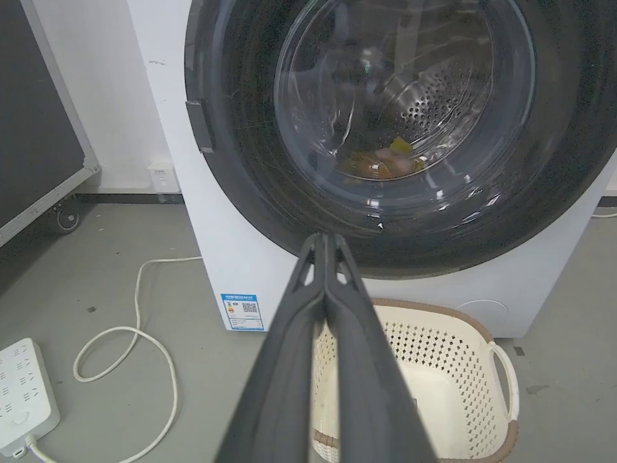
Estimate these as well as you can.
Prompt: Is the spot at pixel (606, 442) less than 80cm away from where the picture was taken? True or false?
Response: True.

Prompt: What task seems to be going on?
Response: Handling laundry at a washing machine.

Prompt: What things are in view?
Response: A front-loading washing machine, a laundry basket, a power strip with a white cord, a wall outlet, a dark panel on wheels and the gripper.

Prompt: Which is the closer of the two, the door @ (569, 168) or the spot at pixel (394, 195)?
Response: door @ (569, 168)

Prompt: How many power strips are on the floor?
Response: One.

